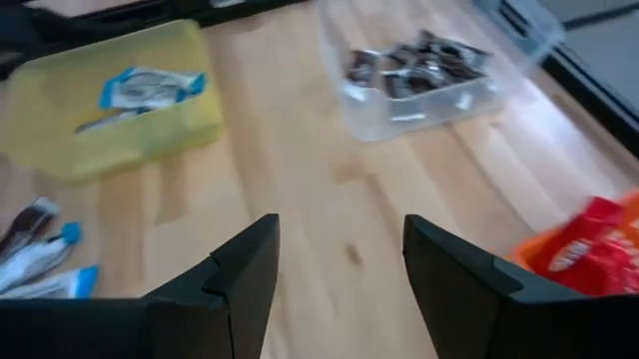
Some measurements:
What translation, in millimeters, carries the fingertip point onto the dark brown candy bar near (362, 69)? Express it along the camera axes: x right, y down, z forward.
40, -139, 249
